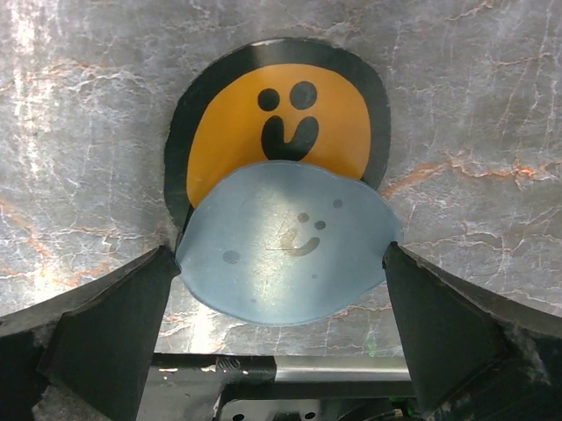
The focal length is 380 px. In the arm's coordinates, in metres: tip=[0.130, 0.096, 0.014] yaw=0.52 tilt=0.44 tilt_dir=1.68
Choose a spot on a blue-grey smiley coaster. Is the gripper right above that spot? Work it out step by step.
Blue-grey smiley coaster: at (292, 228)
Going straight down, the gripper lands at: (276, 250)
Gap right in the image ≈ 0.006 m
Gap up in the image ≈ 0.009 m
Image right, in the arm's axes = (cos(yaw), sin(yaw)) = (cos(0.52), sin(0.52)) = (0.868, 0.497)
Image up, in the arm's axes = (-sin(yaw), cos(yaw)) = (-0.497, 0.868)
Move = gap right × image right + gap up × image up = 0.006 × (0.868, 0.497) + 0.009 × (-0.497, 0.868) = (0.001, 0.011) m
Goal = tip + move = (0.130, 0.096) + (0.001, 0.011) = (0.131, 0.107) m
Distance to move = √(0.001² + 0.011²) = 0.011 m
Lined up (within 0.02 m)? 0.011 < 0.02, so yes
